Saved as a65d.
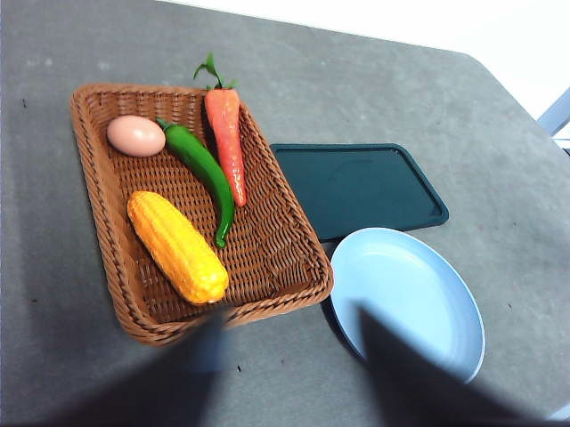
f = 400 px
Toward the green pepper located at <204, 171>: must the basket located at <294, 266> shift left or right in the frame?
left
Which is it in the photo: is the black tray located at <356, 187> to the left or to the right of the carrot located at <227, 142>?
right
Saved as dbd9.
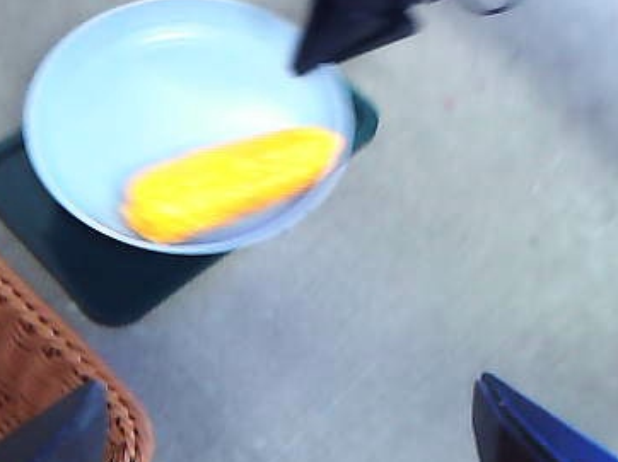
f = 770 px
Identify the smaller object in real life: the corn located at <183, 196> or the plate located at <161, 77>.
the corn
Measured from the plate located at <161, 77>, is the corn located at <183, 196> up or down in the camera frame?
down
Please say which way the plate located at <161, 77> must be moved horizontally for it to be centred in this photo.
right
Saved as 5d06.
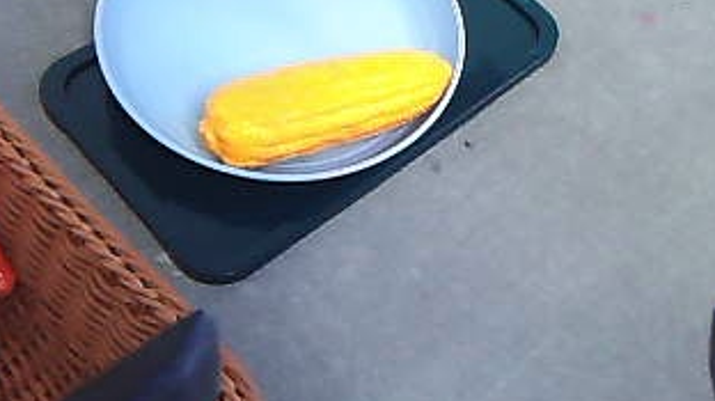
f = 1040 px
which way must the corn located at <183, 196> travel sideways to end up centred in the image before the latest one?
right
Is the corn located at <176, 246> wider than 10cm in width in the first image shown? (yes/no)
no
